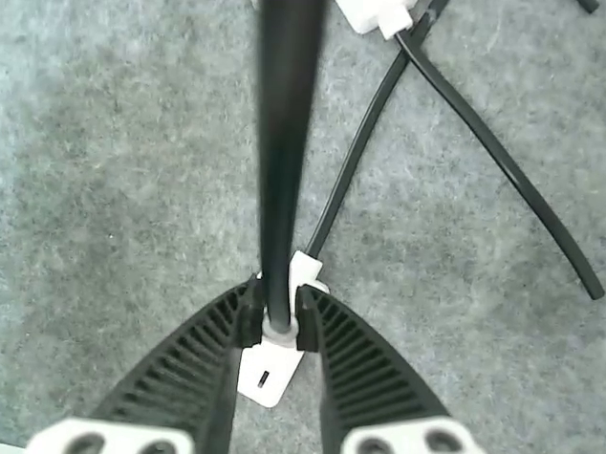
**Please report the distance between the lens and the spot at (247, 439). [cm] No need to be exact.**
Around 18cm.

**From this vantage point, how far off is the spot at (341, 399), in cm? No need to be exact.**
The camera is 9cm from the spot at (341, 399).

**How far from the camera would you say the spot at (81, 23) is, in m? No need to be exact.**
About 0.18m.

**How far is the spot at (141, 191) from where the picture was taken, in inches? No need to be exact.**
The spot at (141, 191) sits about 7in away.

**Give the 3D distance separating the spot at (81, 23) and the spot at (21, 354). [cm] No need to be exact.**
Best guess: 14cm.

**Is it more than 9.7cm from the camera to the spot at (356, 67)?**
Yes.

